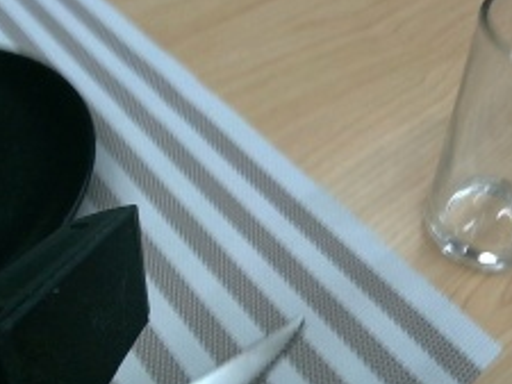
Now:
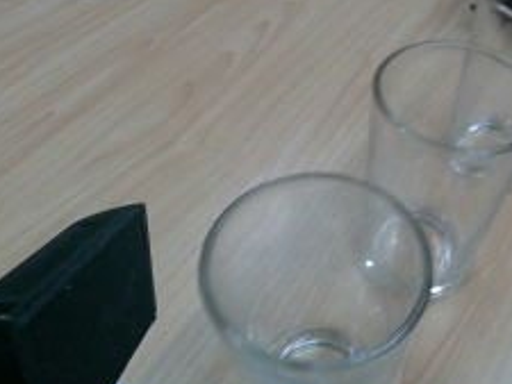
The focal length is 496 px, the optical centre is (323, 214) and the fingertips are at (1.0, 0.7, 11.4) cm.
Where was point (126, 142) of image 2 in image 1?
[330, 17]
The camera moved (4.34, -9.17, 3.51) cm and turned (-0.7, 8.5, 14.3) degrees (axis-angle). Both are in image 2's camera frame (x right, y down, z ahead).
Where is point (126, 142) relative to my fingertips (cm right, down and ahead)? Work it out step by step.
In image 1: (330, 17)
Lens distortion: small
With the camera's turn undone = (330, 17) rotated by (0.7, -8.5, -14.3) degrees = (206, 20)
Parallax in y = 20 - 142 = -122 px
Pixels from centre = 20 - 214 = -194 px
Depth = (focal length * move down - pixels from centre * move ahead) / parallax = (496 * (-9.17) - (-194) * 3.51) / (-122) = (-4548.32 - (-680.94)) / (-122) = -3867.38 / (-122) = 31.7 cm
Right of the camera = (x - centre x) * depth / focal length = (126 - 323) * 31.7 / 496 = -12.6 cm
Down from the camera = (y - centre y) * depth / focal length = (142 - 214) * 31.7 / 496 = -4.6 cm
Offset = (right, down, depth) - fingertips = (-12.6, -4.6, 31.7) - (1.0, 0.7, 11.4) = (-13.6, -5.3, 20.3) cm
Between the fingers? no
